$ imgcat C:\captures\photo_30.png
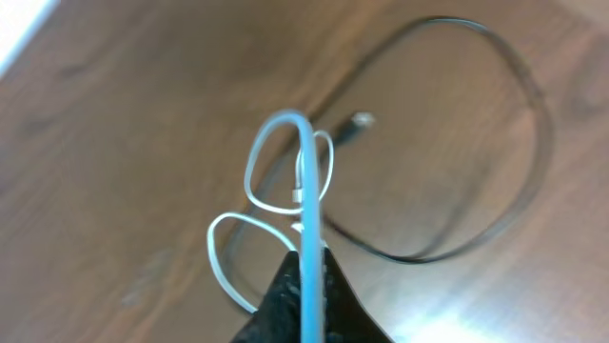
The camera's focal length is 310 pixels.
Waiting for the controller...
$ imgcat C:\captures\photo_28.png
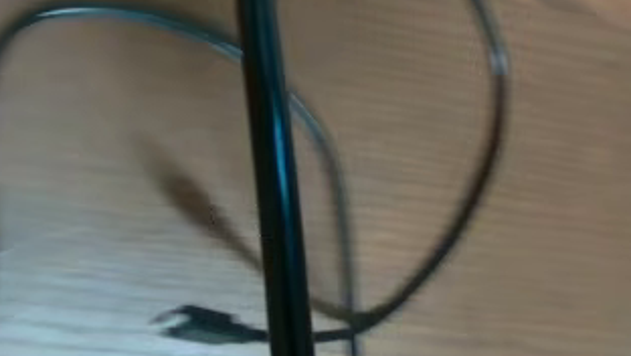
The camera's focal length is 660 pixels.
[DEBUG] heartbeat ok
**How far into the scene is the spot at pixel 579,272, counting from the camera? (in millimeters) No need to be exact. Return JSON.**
{"answer_mm": 276}

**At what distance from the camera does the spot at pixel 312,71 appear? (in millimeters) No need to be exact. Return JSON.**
{"answer_mm": 243}

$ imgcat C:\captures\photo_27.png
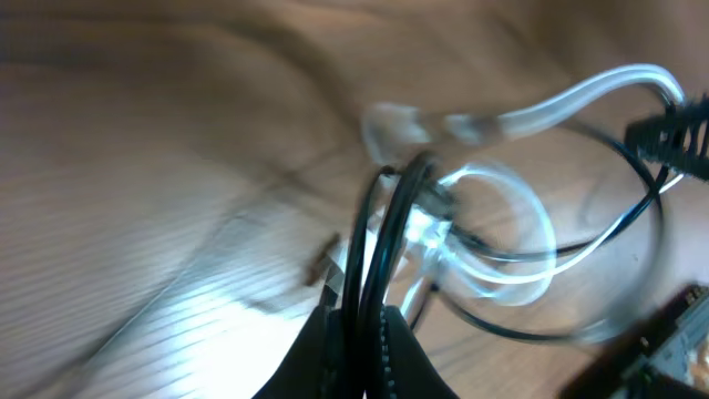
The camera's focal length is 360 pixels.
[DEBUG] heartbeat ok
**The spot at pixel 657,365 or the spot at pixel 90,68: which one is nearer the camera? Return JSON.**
{"answer": "spot at pixel 90,68"}

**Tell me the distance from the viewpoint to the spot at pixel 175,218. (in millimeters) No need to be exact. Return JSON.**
{"answer_mm": 191}

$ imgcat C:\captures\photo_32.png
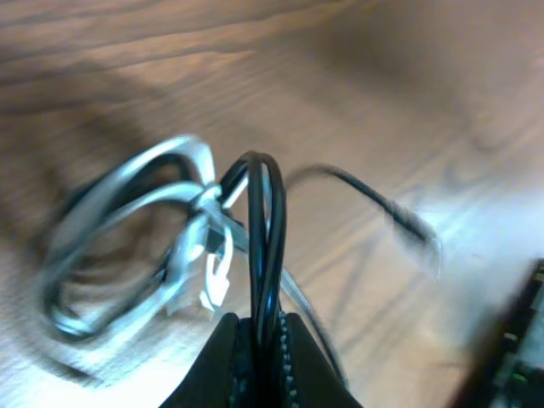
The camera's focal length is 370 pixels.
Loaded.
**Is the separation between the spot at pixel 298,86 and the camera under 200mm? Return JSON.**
{"answer": false}

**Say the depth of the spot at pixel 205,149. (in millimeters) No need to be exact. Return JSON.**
{"answer_mm": 243}

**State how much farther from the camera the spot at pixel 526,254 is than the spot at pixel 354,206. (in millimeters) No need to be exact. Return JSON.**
{"answer_mm": 170}

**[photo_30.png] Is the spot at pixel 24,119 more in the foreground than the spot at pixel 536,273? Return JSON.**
{"answer": false}

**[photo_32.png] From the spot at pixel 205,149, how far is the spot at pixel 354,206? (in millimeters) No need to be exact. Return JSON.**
{"answer_mm": 140}

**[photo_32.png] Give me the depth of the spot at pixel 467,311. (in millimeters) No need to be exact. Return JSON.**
{"answer_mm": 397}

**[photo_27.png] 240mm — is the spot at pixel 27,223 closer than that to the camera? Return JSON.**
{"answer": true}

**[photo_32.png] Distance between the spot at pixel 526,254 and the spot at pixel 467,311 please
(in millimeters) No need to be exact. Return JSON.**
{"answer_mm": 159}

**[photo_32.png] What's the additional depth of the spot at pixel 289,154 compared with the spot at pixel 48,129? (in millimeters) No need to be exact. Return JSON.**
{"answer_mm": 90}

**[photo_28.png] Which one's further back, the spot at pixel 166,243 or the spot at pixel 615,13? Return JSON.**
{"answer": "spot at pixel 615,13"}

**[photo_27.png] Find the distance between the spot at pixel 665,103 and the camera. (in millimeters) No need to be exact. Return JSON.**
{"answer_mm": 410}

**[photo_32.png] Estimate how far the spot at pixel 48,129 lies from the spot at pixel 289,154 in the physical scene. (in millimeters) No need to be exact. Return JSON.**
{"answer_mm": 161}

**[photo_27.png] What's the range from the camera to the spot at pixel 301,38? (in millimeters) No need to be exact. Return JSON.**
{"answer_mm": 214}

